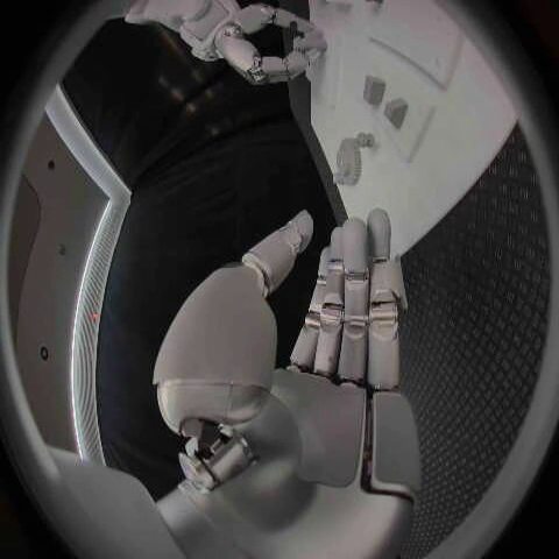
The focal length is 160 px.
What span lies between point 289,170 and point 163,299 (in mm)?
1127

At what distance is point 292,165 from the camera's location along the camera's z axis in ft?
3.398

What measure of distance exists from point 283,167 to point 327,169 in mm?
852

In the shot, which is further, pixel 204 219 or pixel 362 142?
pixel 204 219

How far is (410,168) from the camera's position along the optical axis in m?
0.099

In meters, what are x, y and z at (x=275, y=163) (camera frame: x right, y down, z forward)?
(-0.051, -0.697, 1.065)

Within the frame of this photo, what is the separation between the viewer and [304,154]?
105.5cm

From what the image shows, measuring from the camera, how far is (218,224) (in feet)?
3.254

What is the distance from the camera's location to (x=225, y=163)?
1164 millimetres

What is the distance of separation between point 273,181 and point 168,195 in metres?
1.066

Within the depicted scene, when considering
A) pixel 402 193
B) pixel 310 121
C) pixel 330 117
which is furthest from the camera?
pixel 310 121

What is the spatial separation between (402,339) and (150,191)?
7.079ft

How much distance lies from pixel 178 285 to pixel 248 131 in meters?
1.282

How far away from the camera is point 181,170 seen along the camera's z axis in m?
1.291

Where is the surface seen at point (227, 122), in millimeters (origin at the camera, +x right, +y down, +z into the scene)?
(-499, -1155, 1132)

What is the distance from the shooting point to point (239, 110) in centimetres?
105.6

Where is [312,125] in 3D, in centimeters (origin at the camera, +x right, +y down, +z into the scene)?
(8.2, -33.4, 34.5)

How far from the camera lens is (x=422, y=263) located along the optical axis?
0.371ft

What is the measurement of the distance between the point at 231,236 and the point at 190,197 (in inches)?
23.60

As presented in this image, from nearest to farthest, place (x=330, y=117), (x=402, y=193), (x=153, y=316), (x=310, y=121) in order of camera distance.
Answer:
(x=402, y=193)
(x=330, y=117)
(x=310, y=121)
(x=153, y=316)

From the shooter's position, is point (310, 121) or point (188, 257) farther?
point (188, 257)

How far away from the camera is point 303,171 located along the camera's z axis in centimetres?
100.7
